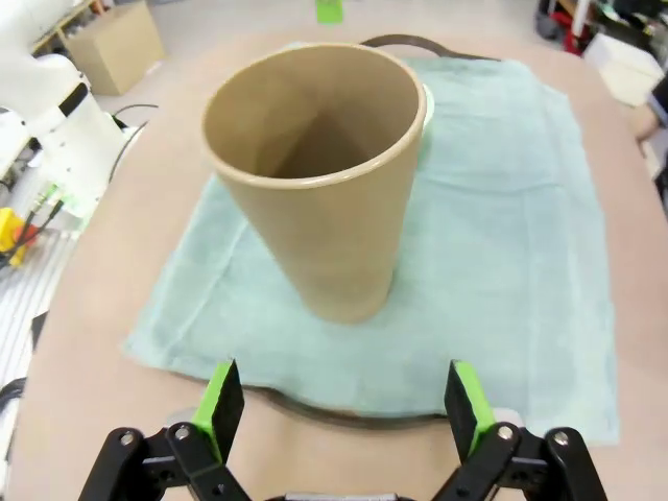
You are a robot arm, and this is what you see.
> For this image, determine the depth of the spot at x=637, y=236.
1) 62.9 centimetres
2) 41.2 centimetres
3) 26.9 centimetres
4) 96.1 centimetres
3) 26.9 centimetres
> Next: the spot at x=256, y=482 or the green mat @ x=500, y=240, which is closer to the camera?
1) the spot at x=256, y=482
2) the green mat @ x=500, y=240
1) the spot at x=256, y=482
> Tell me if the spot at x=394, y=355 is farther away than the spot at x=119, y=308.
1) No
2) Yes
1) No
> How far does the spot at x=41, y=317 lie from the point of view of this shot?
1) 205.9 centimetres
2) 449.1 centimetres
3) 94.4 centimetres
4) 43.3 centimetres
4) 43.3 centimetres
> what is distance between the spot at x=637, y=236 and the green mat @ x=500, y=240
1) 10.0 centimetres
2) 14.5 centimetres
2) 14.5 centimetres
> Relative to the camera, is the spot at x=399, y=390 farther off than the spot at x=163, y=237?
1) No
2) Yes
1) No
